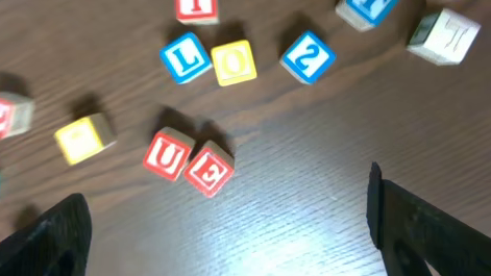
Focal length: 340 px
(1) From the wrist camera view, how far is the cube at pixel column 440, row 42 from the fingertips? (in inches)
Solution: 9.1 in
